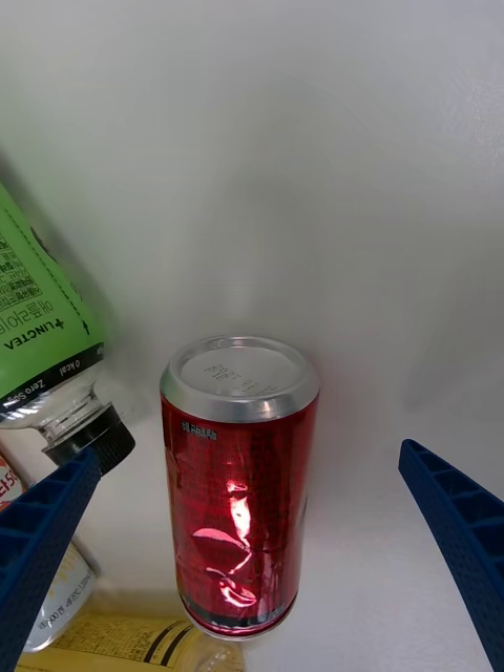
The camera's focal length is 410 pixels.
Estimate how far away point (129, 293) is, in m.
0.178
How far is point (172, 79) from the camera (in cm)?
13.7
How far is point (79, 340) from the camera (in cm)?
15.6
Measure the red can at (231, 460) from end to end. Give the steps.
Actual span ≈ 10.9 cm
Opposite edges: (213, 634), (245, 337)
Apparent span = √((245 − 213)² + (634 − 337)²) = 299 px
